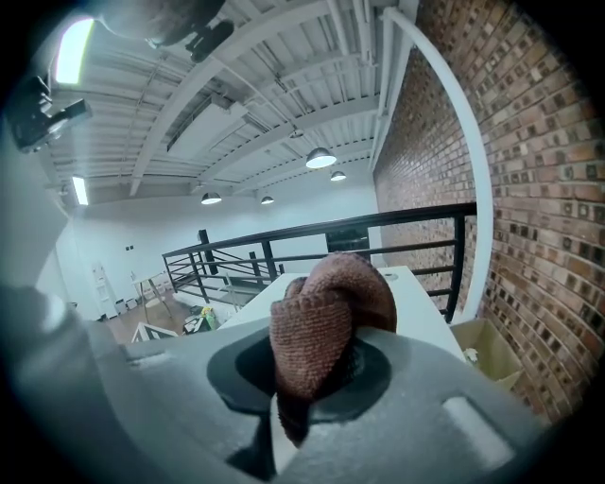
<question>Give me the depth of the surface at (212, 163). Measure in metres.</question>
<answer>3.111 m</answer>
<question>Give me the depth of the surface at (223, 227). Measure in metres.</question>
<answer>5.087 m</answer>
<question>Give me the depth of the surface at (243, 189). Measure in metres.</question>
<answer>5.336 m</answer>
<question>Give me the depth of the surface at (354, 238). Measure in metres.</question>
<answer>6.181 m</answer>
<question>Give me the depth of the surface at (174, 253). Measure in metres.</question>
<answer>2.020 m</answer>
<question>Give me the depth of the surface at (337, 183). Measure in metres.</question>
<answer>5.545 m</answer>
